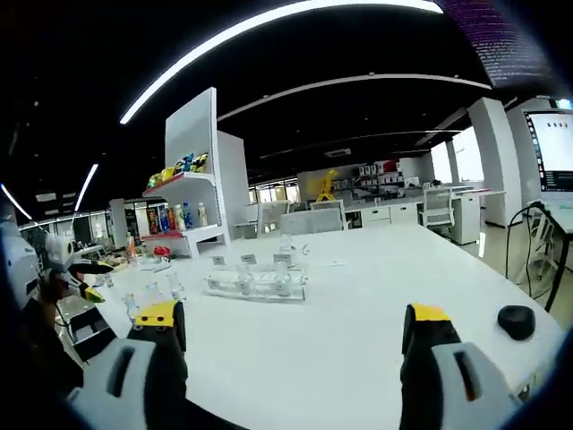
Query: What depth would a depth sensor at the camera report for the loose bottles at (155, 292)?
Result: 0.38 m.
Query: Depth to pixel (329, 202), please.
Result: 2.43 m.
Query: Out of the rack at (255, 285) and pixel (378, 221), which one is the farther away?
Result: Pixel (378, 221).
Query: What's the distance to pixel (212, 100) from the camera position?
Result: 1.27 m.
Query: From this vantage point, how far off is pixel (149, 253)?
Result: 1.20 m.
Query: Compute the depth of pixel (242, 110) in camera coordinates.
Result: 2.89 m.
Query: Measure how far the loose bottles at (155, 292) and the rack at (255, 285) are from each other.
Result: 0.29 m.
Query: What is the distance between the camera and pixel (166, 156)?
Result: 1.52 m.
